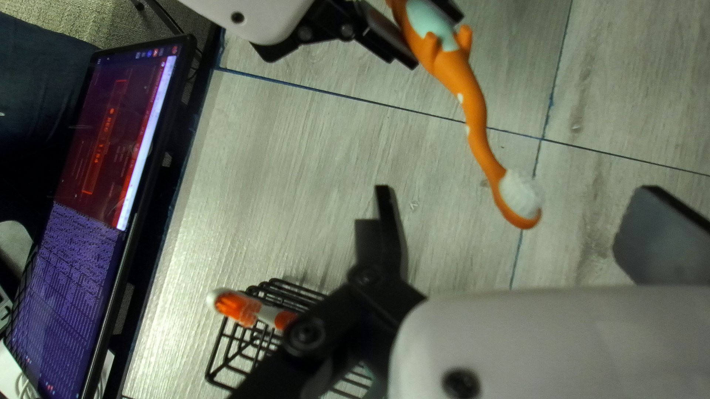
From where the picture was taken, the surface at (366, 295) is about 10.2 centimetres away.
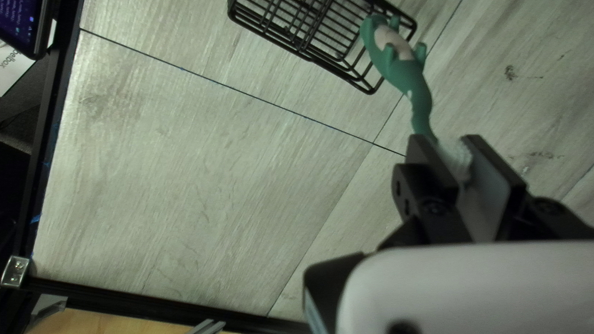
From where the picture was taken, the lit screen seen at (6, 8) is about 30.2 centimetres away.
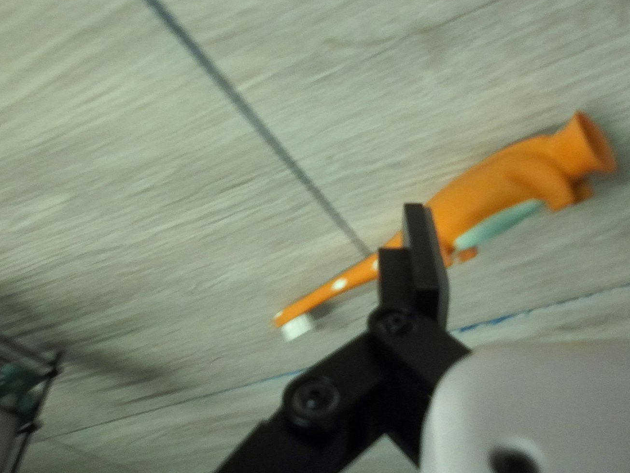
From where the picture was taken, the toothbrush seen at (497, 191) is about 16.0 centimetres away.
